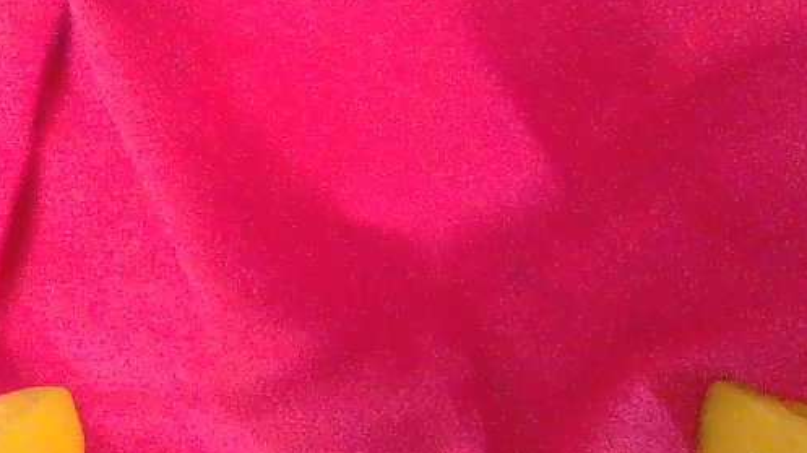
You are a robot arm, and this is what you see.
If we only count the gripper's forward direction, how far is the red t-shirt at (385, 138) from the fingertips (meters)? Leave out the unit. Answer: 0.039
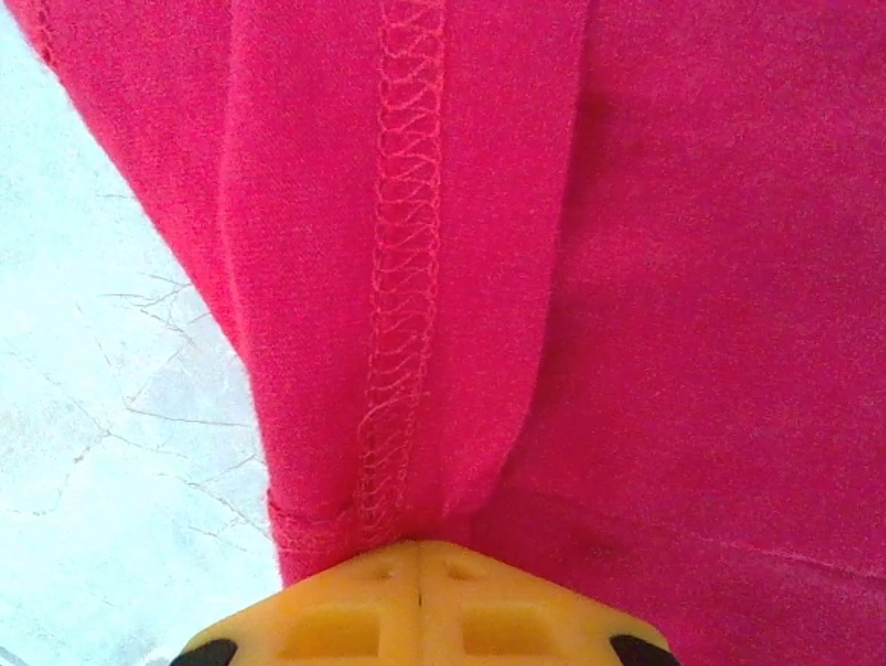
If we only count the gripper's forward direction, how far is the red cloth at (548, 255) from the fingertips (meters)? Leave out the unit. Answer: 0.005
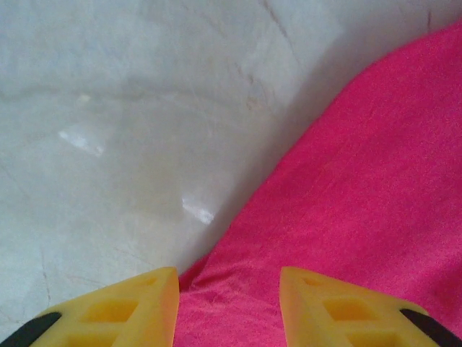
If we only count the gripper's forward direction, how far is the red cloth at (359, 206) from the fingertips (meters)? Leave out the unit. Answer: 0.021
